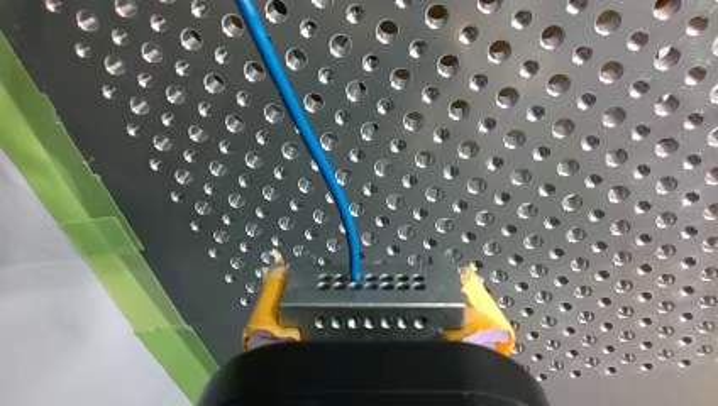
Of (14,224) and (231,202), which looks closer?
(231,202)

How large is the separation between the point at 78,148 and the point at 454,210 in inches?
7.50

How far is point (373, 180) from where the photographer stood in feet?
0.81

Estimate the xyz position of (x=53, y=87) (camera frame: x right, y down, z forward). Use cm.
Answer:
(-14.3, -6.0, 23.7)

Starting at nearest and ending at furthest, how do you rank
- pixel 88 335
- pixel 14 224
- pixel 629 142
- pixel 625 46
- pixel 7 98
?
1. pixel 625 46
2. pixel 629 142
3. pixel 7 98
4. pixel 14 224
5. pixel 88 335

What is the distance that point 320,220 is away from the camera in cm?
26.8

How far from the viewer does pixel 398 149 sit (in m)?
0.24

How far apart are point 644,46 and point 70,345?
396 millimetres

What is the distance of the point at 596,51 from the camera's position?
19.9 centimetres

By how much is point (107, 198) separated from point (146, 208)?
0.02 meters

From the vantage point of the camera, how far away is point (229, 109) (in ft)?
0.76

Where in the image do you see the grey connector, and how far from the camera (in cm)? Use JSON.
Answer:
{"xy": [373, 312], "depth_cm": 10.7}

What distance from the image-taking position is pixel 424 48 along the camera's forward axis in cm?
20.7

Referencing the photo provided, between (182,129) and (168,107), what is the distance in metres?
0.01

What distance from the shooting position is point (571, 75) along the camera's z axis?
205 mm

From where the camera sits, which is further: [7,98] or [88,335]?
[88,335]

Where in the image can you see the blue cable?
(315, 144)

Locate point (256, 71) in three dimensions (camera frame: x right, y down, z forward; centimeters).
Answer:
(-4.6, -6.4, 22.3)

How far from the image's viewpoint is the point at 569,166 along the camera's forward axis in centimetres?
23.3
